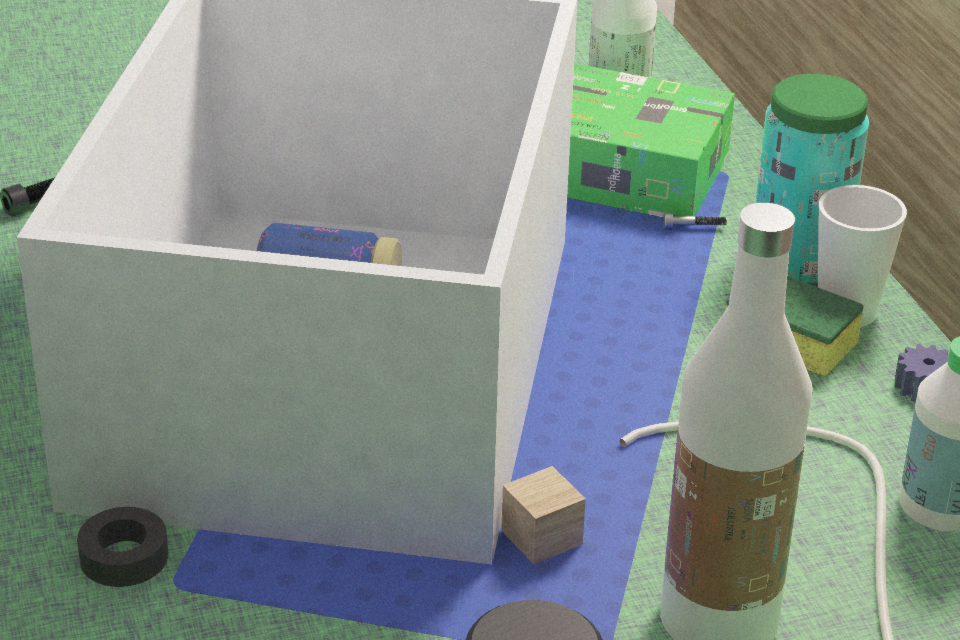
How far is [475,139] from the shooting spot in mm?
1589

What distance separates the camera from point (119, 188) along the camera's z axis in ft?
4.549

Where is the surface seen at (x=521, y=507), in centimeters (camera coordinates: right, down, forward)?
(2.7, 12.3, 131.0)

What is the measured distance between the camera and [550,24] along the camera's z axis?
152.2 centimetres

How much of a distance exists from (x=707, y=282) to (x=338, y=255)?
0.306 metres

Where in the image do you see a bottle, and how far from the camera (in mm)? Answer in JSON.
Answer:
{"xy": [739, 452], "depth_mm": 1159}

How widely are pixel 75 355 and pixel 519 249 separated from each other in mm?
291

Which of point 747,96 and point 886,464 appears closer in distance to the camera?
point 886,464

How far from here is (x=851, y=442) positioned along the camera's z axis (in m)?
1.424

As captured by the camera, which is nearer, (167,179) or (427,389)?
(427,389)

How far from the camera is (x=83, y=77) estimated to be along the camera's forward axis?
6.106ft

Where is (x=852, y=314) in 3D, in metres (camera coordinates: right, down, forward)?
(0.280, -0.004, 1.503)

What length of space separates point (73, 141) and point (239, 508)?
0.557 m

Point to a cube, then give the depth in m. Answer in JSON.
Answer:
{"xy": [543, 514], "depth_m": 1.301}

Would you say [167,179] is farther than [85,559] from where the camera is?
Yes

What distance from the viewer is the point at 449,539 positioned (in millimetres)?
1313

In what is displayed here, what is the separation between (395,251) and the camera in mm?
1513

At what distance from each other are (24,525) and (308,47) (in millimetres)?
450

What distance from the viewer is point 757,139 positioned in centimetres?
179.1
